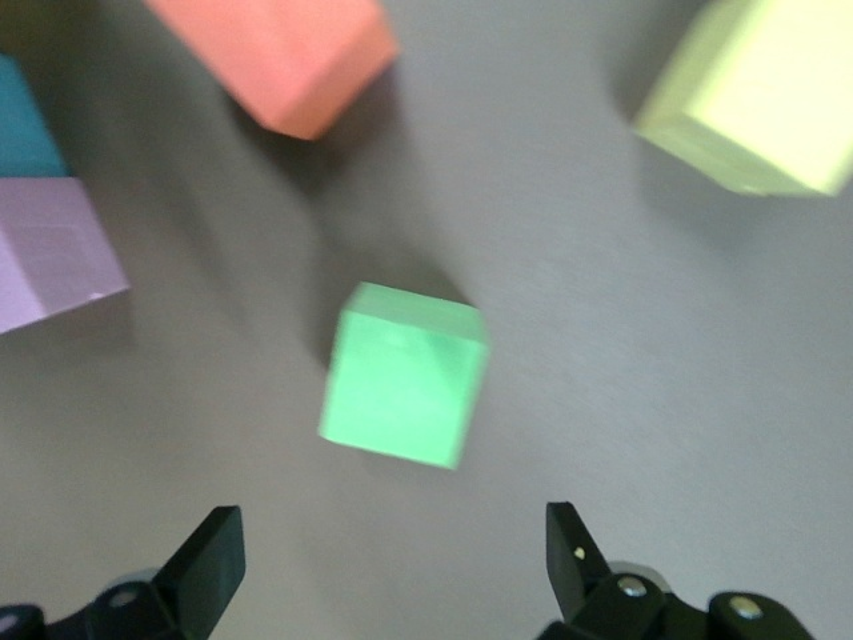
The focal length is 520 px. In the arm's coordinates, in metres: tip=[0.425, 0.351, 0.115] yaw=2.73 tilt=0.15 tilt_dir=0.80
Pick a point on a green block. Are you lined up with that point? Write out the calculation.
Green block: at (404, 375)
Where the gripper would land: (410, 424)
Error right in the picture ≈ -0.002 m
Error up in the picture ≈ 0.022 m
Picture right, in the arm's axes = (cos(yaw), sin(yaw)) = (cos(2.73), sin(2.73)) = (-0.916, 0.400)
Picture up, in the arm's axes = (-sin(yaw), cos(yaw)) = (-0.400, -0.916)
Move = error right · picture right + error up · picture up = -0.002 · (-0.916, 0.400) + 0.022 · (-0.400, -0.916) = (-0.007, -0.021) m
Goal = tip + move = (0.425, 0.351) + (-0.007, -0.021) = (0.418, 0.330) m
Length of the move = √((-0.007)² + (-0.021)²) = 0.022 m
Lined up (within 0.02 m)? 0.022 ≥ 0.02, so no
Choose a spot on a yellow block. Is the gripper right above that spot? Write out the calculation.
Yellow block: at (756, 95)
Where the gripper would land: (410, 424)
Error right in the picture ≈ 0.126 m
Error up in the picture ≈ 0.130 m
Picture right, in the arm's axes = (cos(yaw), sin(yaw)) = (cos(2.73), sin(2.73)) = (-0.916, 0.400)
Picture up, in the arm's axes = (-sin(yaw), cos(yaw)) = (-0.400, -0.916)
Move = error right · picture right + error up · picture up = 0.126 · (-0.916, 0.400) + 0.130 · (-0.400, -0.916) = (-0.167, -0.069) m
Goal = tip + move = (0.425, 0.351) + (-0.167, -0.069) = (0.258, 0.282) m
Length of the move = √((-0.167)² + (-0.069)²) = 0.181 m
Lined up (within 0.02 m)? 0.181 ≥ 0.02, so no
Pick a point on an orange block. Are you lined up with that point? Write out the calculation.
Orange block: at (283, 54)
Where the gripper would land: (410, 424)
Error right in the picture ≈ -0.042 m
Error up in the picture ≈ 0.146 m
Picture right, in the arm's axes = (cos(yaw), sin(yaw)) = (cos(2.73), sin(2.73)) = (-0.916, 0.400)
Picture up, in the arm's axes = (-sin(yaw), cos(yaw)) = (-0.400, -0.916)
Move = error right · picture right + error up · picture up = -0.042 · (-0.916, 0.400) + 0.146 · (-0.400, -0.916) = (-0.020, -0.151) m
Goal = tip + move = (0.425, 0.351) + (-0.020, -0.151) = (0.405, 0.200) m
Length of the move = √((-0.020)² + (-0.151)²) = 0.152 m
Lined up (within 0.02 m)? 0.152 ≥ 0.02, so no
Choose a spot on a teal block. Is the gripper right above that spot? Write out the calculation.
Teal block: at (28, 127)
Where the gripper would land: (410, 424)
Error right in the picture ≈ -0.178 m
Error up in the picture ≈ 0.128 m
Picture right, in the arm's axes = (cos(yaw), sin(yaw)) = (cos(2.73), sin(2.73)) = (-0.916, 0.400)
Picture up, in the arm's axes = (-sin(yaw), cos(yaw)) = (-0.400, -0.916)
Move = error right · picture right + error up · picture up = -0.178 · (-0.916, 0.400) + 0.128 · (-0.400, -0.916) = (0.112, -0.188) m
Goal = tip + move = (0.425, 0.351) + (0.112, -0.188) = (0.537, 0.163) m
Length of the move = √(0.112² + (-0.188)²) = 0.219 m
Lined up (within 0.02 m)? 0.219 ≥ 0.02, so no
